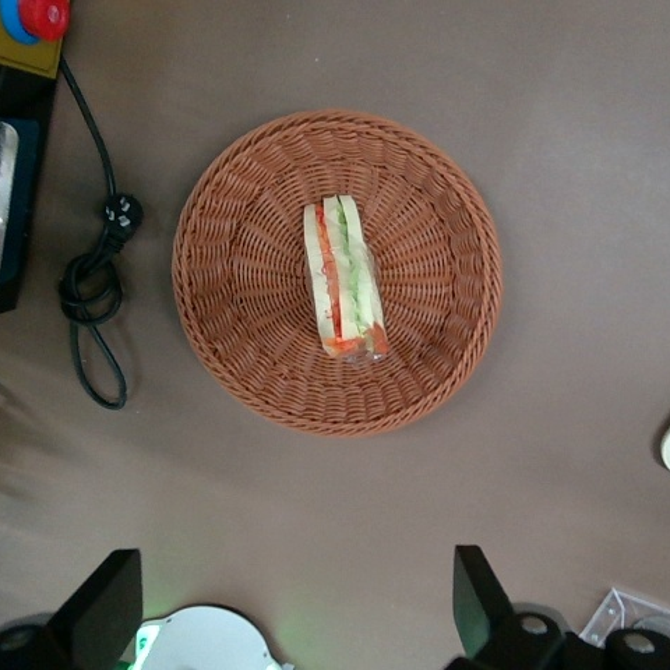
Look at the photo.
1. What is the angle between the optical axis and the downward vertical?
18 degrees
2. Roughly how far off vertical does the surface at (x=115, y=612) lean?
11 degrees
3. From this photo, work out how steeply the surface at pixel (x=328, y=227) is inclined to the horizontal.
47 degrees
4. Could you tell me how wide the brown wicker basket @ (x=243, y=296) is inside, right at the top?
27.3 centimeters
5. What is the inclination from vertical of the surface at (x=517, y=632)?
11 degrees
